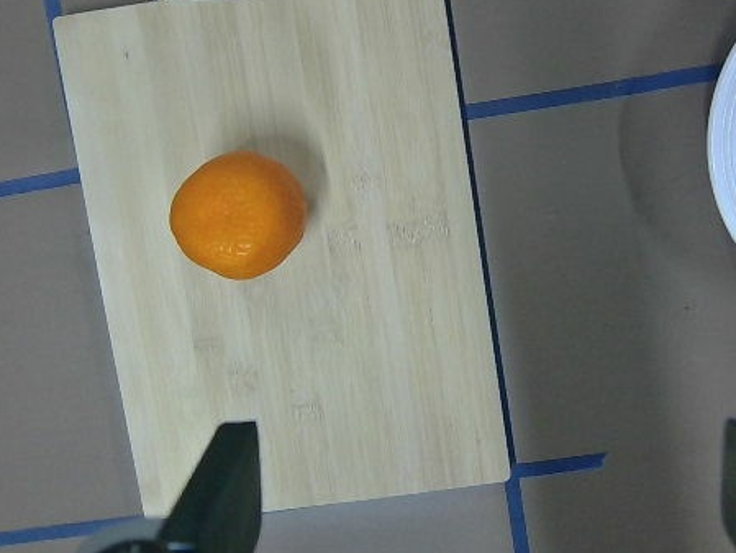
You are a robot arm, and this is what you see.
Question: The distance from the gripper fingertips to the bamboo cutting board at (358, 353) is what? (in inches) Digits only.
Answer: 13.4

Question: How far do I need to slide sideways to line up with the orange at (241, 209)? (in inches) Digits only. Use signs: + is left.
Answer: 4.5

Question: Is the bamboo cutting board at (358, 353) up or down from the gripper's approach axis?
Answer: down

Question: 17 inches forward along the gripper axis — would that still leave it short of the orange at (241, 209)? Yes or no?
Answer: no

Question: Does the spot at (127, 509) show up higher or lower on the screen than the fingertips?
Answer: lower

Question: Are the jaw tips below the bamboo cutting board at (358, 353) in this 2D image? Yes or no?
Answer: yes

